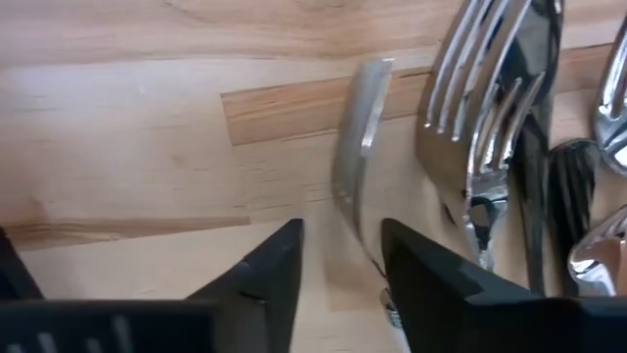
distance from camera to pixel (208, 30): 8.4 centimetres
measured depth of pixel (40, 75): 8.7 centimetres
pixel (167, 135) distance from viewpoint: 9.6 centimetres
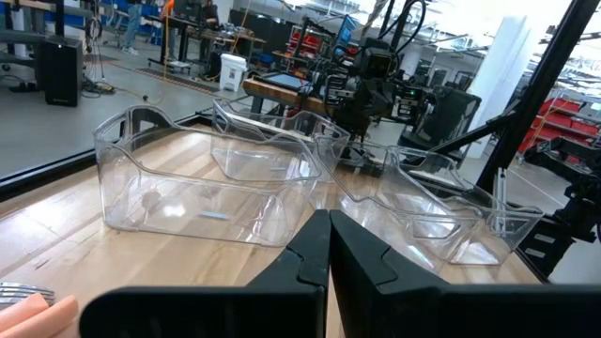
distance from camera to pixel (488, 102): 454.5 centimetres
measured depth of pixel (32, 35): 290.9 centimetres
pixel (238, 72) distance from viewpoint: 491.3 centimetres
